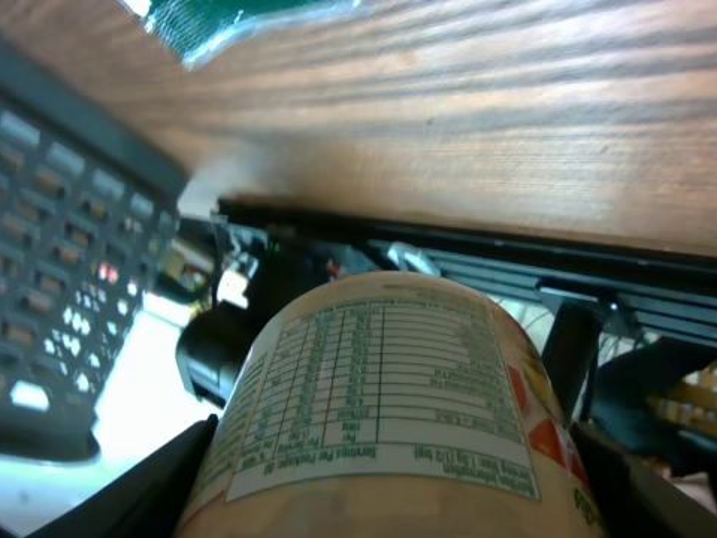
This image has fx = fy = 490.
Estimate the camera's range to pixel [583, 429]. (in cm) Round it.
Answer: 8 centimeters
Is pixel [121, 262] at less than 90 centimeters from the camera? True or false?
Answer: true
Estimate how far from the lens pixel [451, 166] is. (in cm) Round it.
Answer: 23 centimeters
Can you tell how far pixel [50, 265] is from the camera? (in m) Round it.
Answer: 0.41 meters
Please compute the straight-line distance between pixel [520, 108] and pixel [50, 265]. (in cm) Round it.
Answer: 39 centimeters
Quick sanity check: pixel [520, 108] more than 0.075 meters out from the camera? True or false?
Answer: true
